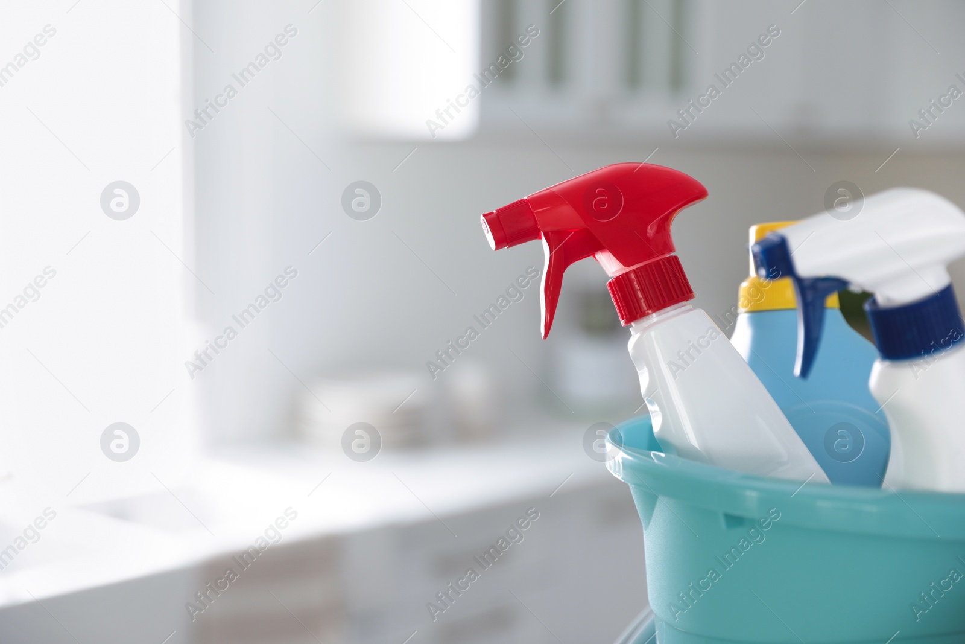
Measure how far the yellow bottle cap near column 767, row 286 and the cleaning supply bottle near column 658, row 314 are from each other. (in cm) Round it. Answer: Approximately 12 centimetres
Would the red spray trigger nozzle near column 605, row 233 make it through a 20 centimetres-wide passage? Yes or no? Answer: Yes
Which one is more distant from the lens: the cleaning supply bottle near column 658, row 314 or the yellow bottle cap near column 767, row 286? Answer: The yellow bottle cap
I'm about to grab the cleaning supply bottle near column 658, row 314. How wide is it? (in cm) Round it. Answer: Approximately 8 centimetres
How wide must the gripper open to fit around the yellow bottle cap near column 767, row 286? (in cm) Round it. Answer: Approximately 5 centimetres
